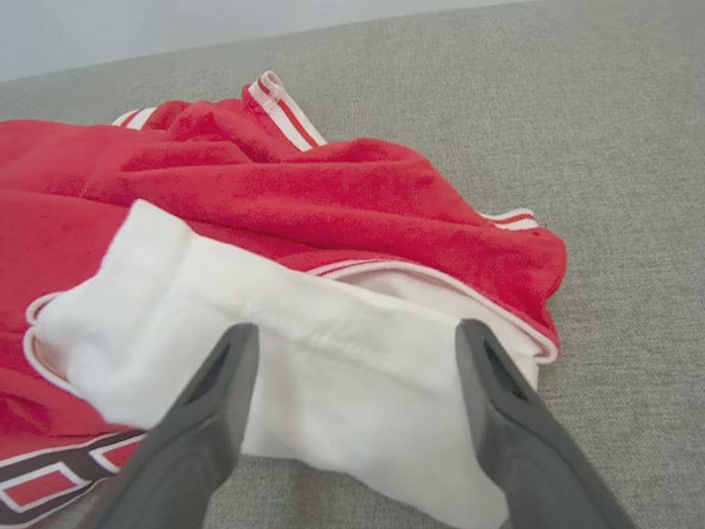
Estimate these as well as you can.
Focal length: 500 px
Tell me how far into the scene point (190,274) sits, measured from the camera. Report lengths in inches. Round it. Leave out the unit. 5
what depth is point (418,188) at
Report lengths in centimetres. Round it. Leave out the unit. 17
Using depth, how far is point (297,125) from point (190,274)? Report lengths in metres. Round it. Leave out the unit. 0.13
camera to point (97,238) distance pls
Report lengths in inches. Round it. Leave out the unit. 7
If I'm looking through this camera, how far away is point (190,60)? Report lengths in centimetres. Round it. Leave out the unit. 37
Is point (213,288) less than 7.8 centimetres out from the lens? nope
